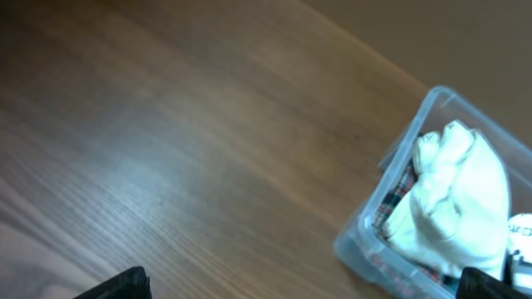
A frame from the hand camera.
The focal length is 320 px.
**Determine the left-right offset of the white cloth near column 446, row 226 from the fingertips.**
15.1 cm right.

**Along the approach direction, how far is the white cloth near column 446, row 226 past the fingertips?**
21.1 cm.

